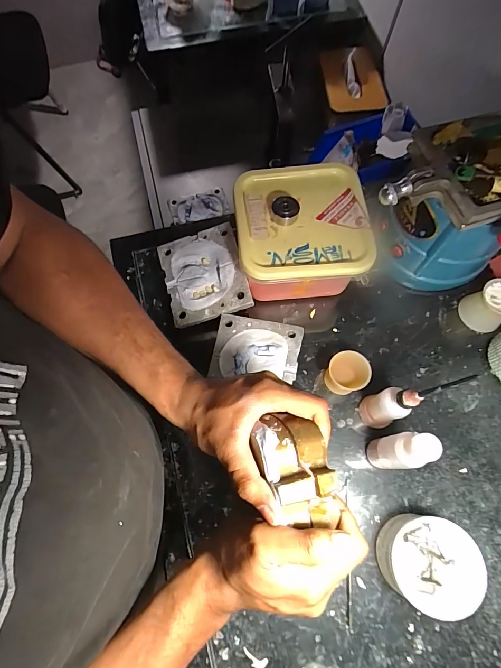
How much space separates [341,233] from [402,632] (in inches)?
18.99

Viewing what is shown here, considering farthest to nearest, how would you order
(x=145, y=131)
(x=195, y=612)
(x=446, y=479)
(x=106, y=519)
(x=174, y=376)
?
(x=145, y=131) → (x=446, y=479) → (x=174, y=376) → (x=195, y=612) → (x=106, y=519)

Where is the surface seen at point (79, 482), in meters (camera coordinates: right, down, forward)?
(-0.103, 0.089, 0.205)

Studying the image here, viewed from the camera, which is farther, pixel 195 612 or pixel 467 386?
pixel 467 386

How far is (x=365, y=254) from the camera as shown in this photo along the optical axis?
452 mm

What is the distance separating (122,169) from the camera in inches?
68.29

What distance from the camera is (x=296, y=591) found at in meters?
0.233

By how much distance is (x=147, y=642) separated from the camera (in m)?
0.234

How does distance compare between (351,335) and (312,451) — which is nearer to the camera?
(312,451)

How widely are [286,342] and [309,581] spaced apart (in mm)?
287

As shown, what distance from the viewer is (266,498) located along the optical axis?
0.243 m

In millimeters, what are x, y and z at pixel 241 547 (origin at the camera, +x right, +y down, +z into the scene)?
(-7, 151, 244)

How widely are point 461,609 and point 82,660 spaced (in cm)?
35.5

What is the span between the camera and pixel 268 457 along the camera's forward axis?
0.262 m

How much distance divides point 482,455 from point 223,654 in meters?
0.399

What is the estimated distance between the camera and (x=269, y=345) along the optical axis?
1.557ft

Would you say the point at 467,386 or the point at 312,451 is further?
the point at 467,386

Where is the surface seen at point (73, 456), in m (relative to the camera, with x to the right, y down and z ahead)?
(-0.107, 0.075, 0.206)

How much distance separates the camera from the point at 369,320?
21.14 inches

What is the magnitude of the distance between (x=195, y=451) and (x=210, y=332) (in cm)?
17.9

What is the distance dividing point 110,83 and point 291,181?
191.2cm

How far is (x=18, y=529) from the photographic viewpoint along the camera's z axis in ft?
0.569

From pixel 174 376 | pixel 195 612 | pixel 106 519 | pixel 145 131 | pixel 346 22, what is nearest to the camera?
pixel 106 519
